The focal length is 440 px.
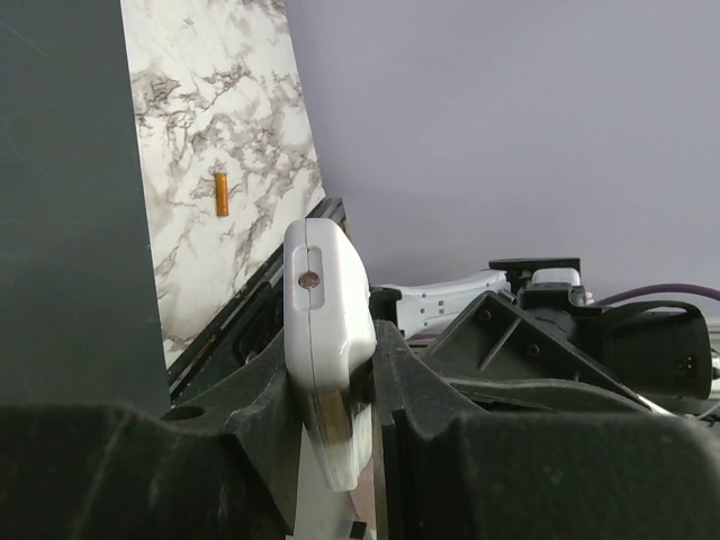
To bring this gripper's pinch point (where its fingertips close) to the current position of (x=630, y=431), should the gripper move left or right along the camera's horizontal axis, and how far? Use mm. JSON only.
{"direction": "right", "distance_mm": 27}

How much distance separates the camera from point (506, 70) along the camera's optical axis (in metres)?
0.619

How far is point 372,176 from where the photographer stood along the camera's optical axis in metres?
0.737

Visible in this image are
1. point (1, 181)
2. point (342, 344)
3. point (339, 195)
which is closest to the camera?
point (342, 344)

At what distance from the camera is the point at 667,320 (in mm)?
276

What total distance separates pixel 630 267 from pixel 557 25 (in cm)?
39.1

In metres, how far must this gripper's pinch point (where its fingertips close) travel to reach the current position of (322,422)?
0.044

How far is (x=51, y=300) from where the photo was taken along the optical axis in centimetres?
22.5

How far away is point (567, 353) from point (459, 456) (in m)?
0.205

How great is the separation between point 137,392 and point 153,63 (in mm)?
266

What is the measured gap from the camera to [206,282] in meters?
0.422

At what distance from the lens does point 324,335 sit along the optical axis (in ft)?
0.324

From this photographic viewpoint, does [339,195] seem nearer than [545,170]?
No

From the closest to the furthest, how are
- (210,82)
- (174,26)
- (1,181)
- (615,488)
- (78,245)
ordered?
(615,488)
(1,181)
(78,245)
(174,26)
(210,82)

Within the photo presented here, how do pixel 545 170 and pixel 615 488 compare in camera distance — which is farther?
pixel 545 170

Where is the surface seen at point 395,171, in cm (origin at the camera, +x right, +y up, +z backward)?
(5.3, 17.1, -72.5)

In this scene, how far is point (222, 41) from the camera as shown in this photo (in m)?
0.461

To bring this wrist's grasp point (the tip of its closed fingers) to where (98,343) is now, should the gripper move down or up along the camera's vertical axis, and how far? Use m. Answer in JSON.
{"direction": "down", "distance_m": 0.021}

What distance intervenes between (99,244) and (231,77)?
0.296 meters

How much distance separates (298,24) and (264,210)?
1.024ft

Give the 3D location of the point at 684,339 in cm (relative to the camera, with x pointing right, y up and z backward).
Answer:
(19.9, -4.0, -27.0)

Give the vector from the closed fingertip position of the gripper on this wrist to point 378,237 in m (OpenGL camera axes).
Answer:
(0.034, 0.086, -0.643)

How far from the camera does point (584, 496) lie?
30mm

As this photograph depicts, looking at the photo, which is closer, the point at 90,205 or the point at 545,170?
the point at 90,205

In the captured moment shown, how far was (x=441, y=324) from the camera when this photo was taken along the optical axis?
0.539 meters

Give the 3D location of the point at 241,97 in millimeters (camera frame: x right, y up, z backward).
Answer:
(-137, 201, -494)

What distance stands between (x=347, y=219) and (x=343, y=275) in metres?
0.693
